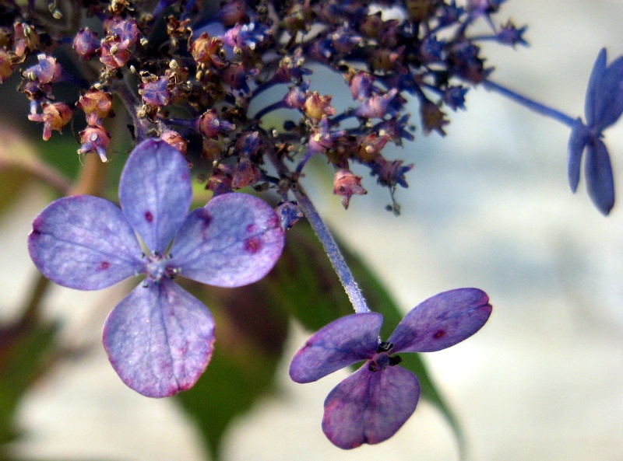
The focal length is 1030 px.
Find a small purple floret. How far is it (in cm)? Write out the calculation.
Position in the image: (159, 305)
Edge pixels: (133, 151), (182, 389)
Apparent span = √((182 − 133)² + (389 − 151)²) = 243 px
True span ≈ 2.8 cm
Depth = focal length × true span ÷ apparent span = 1030 × 2.8 ÷ 243 = 11.9 cm
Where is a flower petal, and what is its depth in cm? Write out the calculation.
Position in the image: (160, 339)
Edge pixels: (153, 396), (166, 278)
Apparent span = √((166 − 153)² + (396 − 278)²) = 119 px
True span ≈ 1.4 cm
Depth = focal length × true span ÷ apparent span = 1030 × 1.4 ÷ 119 = 12.1 cm
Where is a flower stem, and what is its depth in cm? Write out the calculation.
Position in the image: (332, 253)
Edge pixels: (298, 187), (365, 312)
Apparent span = √((365 − 298)² + (312 − 187)²) = 142 px
True span ≈ 1.8 cm
Depth = focal length × true span ÷ apparent span = 1030 × 1.8 ÷ 142 = 13.1 cm
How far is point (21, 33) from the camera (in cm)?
13.0
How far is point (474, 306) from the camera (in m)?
0.119
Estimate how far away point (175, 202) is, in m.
0.116
